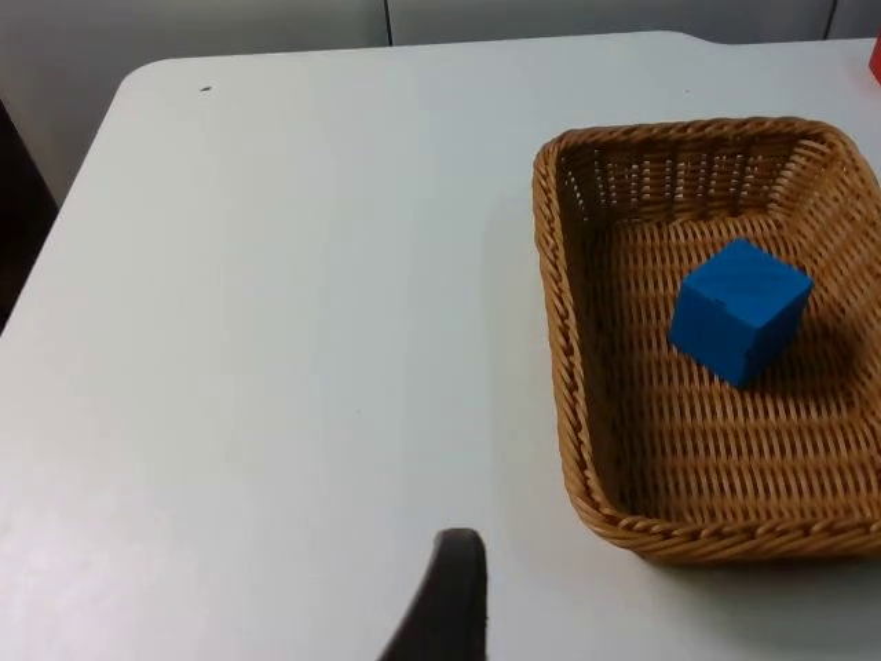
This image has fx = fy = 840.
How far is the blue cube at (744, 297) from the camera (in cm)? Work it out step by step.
Actual size ~ 7.2 cm
Edge pixels: (705, 366), (770, 253)
Size in the image = sqrt((770 - 705)**2 + (366 - 253)**2) = 130 px
Depth = focal length * actual size / size in the image = 840 * 7.2 / 130 = 46.5 cm
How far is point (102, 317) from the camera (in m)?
0.566
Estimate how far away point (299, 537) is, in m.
0.447
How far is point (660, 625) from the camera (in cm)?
40.2
